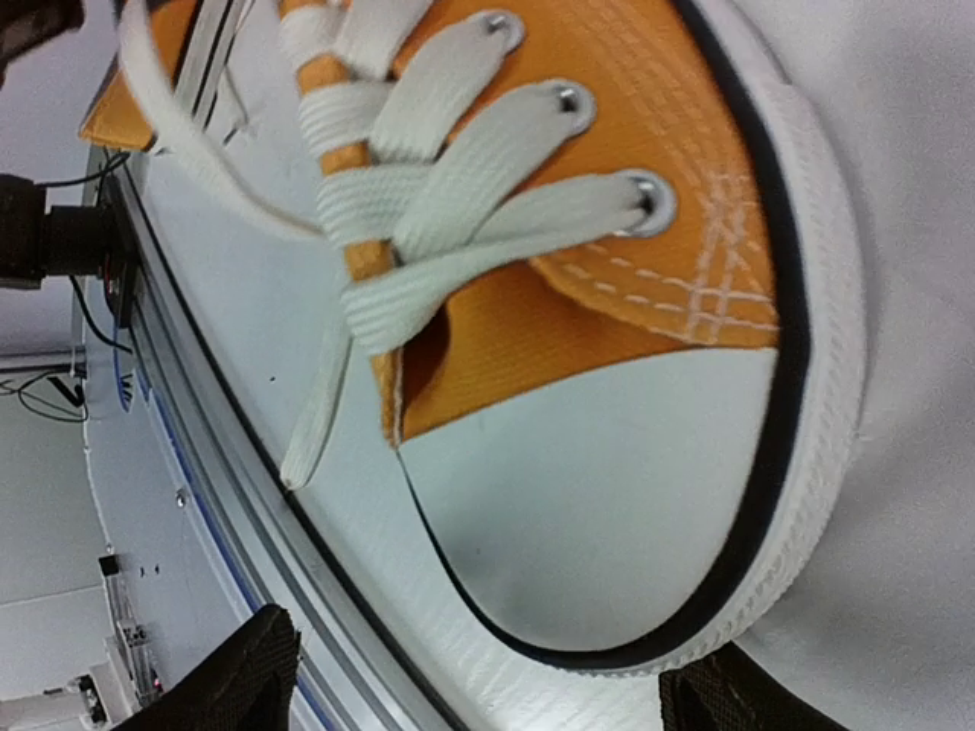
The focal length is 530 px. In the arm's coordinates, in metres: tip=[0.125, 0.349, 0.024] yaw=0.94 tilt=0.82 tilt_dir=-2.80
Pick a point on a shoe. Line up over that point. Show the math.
Shoe: pixel (584, 201)
Where the gripper would land: (567, 580)
Gap right in the picture ≈ 0.028 m
Gap up in the picture ≈ 0.072 m
Picture right, in the arm's axes = (cos(yaw), sin(yaw)) = (cos(0.94), sin(0.94)) = (0.590, 0.808)
Picture up, in the arm's axes = (-sin(yaw), cos(yaw)) = (-0.808, 0.590)
Move = gap right × picture right + gap up × picture up = 0.028 × (0.590, 0.808) + 0.072 × (-0.808, 0.590) = (-0.042, 0.065) m
Goal = tip + move = (0.125, 0.349) + (-0.042, 0.065) = (0.083, 0.414) m
Distance to move = √((-0.042)² + 0.065²) = 0.077 m
Lined up to begin with (within 0.02 m)? 0.077 ≥ 0.02, so no
